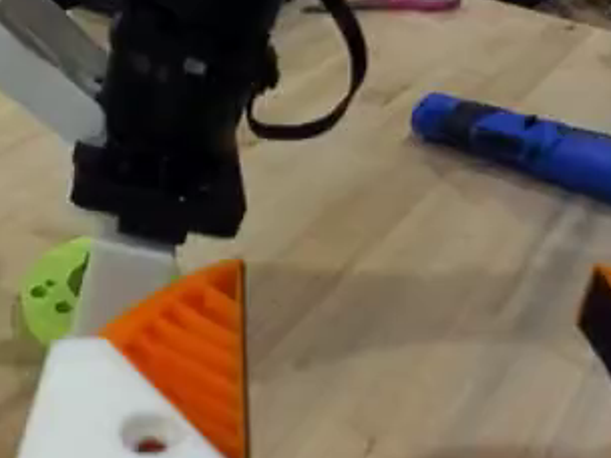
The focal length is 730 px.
**Question:** Compute the depth of point [143, 256] in camera coordinates.
**Answer:** Approx. 28.6 centimeters.

**Question:** what depth is point [386, 450] at
**Answer:** Approx. 35.6 centimeters.

**Question:** Distance from point [547, 81] to point [143, 256]?
**Answer:** Approx. 57.8 centimeters.

**Question:** Which is nearer to the camera, would you say: point [561, 203] or point [7, 290]?
**Answer:** Point [7, 290].

**Question:** Please compute the straight-line distance between point [7, 290] and point [421, 171].
**Answer:** Approx. 32.2 centimeters.

**Question:** Answer this for the image: point [421, 171] closer to the camera than point [376, 252]? (Y/N)
**Answer:** N.

**Question:** From this vantage point, how far off is point [547, 81]?
**Answer:** Approx. 75.3 centimeters.

